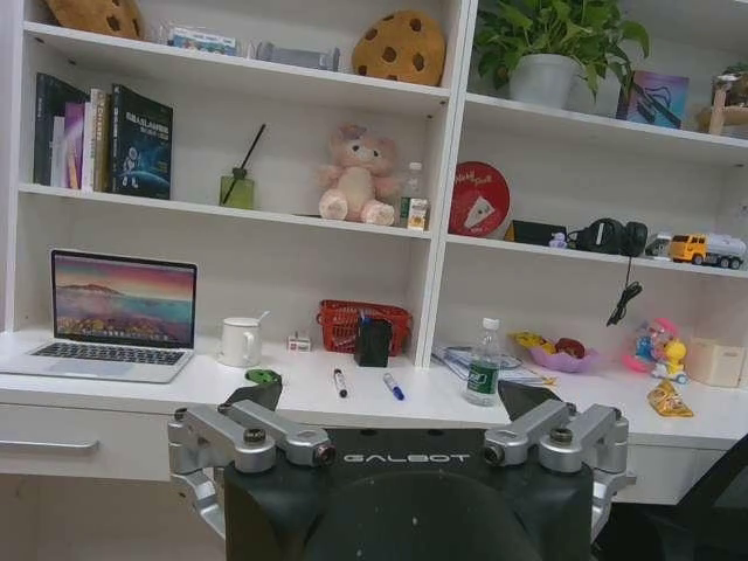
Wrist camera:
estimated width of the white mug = 3.2 inches.
